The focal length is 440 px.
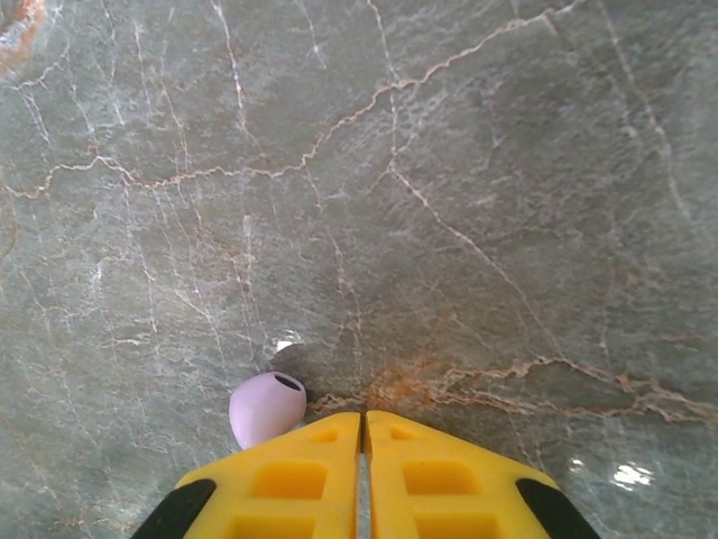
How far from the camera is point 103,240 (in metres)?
0.106

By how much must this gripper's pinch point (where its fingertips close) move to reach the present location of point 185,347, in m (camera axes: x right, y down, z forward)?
(-0.044, -0.015, 0.013)

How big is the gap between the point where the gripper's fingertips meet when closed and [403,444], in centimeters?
2.1

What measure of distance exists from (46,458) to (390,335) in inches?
5.62

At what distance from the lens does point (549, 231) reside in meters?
0.068

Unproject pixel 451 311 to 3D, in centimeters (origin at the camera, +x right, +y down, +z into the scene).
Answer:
(1.6, 0.8, 7.8)

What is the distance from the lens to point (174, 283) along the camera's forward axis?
0.333ft

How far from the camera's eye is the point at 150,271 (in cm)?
10.3

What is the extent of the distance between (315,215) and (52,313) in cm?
9.3

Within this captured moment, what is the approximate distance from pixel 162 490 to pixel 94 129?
102mm

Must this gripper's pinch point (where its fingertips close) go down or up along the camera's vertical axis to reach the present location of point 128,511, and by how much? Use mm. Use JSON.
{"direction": "down", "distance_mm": 44}

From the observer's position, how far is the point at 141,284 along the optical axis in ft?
0.347

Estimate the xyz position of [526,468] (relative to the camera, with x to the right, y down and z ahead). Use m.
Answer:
(0.025, 0.031, 0.066)

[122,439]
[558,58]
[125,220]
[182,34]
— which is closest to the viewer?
[558,58]

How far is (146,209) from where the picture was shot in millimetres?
98

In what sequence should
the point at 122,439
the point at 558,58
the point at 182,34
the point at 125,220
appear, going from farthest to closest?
1. the point at 122,439
2. the point at 125,220
3. the point at 182,34
4. the point at 558,58

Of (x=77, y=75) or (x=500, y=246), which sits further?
(x=77, y=75)

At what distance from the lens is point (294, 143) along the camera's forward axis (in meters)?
0.080

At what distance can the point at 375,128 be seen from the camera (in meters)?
0.073

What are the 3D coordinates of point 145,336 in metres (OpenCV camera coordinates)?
(-0.056, 0.018, 0.111)

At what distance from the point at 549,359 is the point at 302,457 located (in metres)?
0.044

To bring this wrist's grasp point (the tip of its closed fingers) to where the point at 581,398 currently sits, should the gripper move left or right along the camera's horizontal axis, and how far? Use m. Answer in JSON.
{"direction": "right", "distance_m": 0.037}

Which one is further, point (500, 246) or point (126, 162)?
point (126, 162)

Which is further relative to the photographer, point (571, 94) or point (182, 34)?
point (182, 34)

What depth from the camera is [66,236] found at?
0.111 m

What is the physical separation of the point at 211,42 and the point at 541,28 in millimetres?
57

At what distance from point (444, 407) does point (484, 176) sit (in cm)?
4.4
